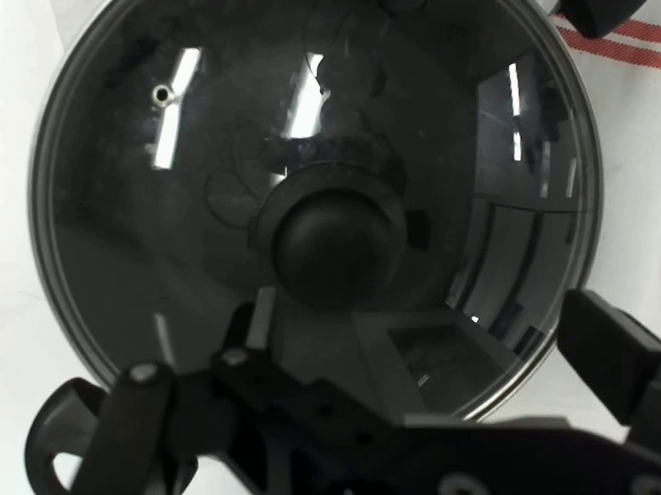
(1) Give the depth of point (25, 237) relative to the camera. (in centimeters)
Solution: 34.7 centimeters
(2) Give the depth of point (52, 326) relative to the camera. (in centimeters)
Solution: 36.4 centimeters
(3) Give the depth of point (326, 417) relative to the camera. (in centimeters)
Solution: 9.0 centimeters
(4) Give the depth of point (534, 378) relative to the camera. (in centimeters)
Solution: 38.9 centimeters
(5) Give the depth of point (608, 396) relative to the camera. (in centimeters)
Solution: 13.5 centimeters
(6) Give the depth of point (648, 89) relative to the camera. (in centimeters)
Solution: 33.8 centimeters
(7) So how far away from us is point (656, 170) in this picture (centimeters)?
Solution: 35.1 centimeters
